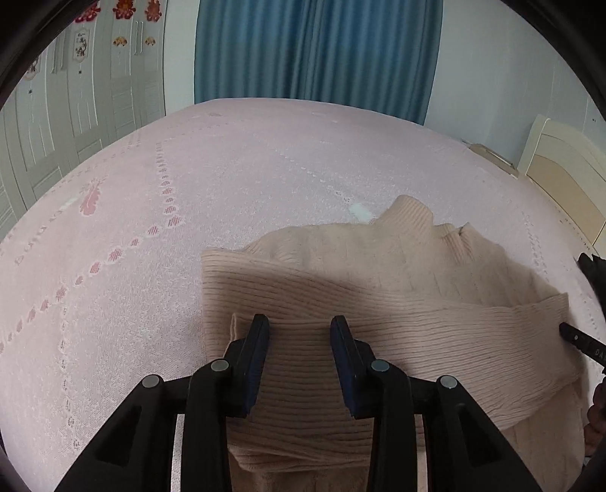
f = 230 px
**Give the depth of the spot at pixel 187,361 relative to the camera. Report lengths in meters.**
0.122 m

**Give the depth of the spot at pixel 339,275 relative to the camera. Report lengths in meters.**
0.168 m

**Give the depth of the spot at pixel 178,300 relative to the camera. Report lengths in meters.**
0.153 m

